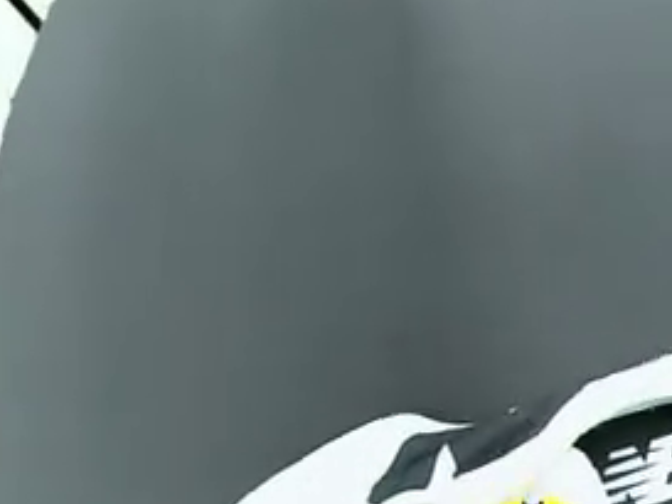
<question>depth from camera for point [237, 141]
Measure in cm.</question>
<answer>Roughly 35cm from the viewpoint.</answer>
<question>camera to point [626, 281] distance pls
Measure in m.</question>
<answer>Around 0.25m.</answer>
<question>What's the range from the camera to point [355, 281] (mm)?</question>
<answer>About 289mm from the camera.</answer>
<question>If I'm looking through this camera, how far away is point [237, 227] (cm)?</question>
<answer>Somewhere near 32cm.</answer>
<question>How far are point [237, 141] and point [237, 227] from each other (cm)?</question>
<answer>Around 6cm.</answer>
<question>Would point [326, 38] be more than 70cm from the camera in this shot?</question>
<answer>No</answer>
